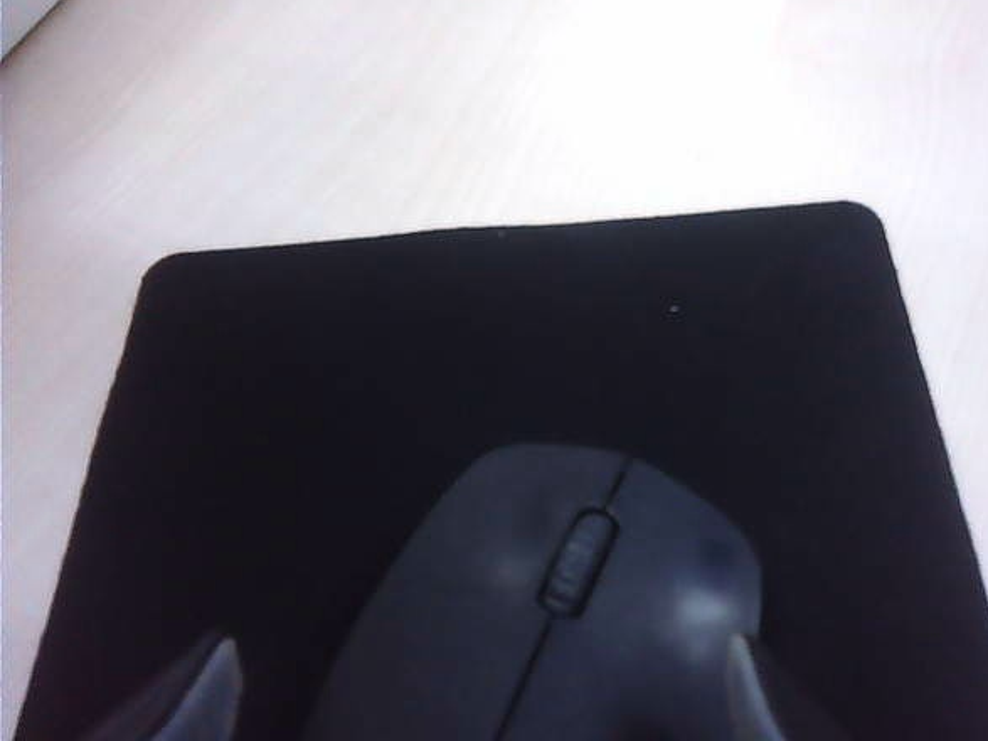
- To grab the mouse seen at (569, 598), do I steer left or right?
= right
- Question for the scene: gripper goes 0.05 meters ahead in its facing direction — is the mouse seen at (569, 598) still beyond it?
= No
